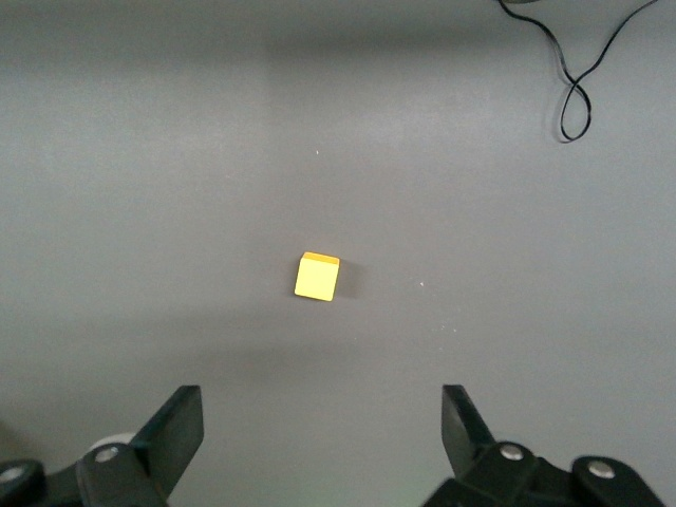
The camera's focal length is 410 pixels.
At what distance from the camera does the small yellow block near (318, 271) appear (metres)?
Roughly 0.530 metres from the viewpoint.
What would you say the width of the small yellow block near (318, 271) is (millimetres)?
I'd estimate 51 millimetres.
